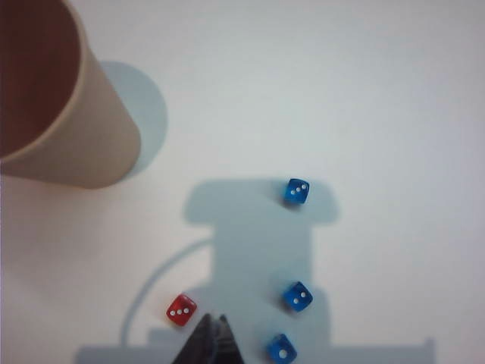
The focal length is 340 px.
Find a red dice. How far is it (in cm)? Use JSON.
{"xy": [183, 307], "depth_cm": 18.4}
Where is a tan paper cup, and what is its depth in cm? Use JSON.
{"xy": [70, 133], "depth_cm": 12.4}
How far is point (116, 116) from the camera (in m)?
0.159
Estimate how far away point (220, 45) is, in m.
0.225
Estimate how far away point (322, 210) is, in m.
0.203
